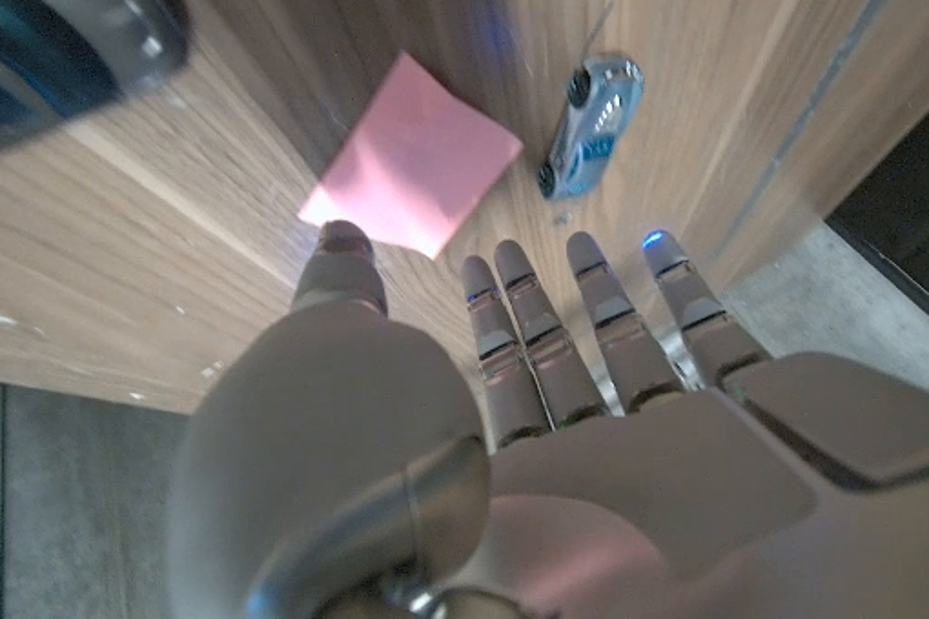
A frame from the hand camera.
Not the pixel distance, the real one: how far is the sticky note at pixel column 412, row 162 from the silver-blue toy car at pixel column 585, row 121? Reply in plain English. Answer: I get 3.1 inches.
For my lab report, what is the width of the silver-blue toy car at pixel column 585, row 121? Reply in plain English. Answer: Somewhere near 1.2 inches.
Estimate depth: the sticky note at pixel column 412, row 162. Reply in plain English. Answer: About 6.9 inches from the camera.
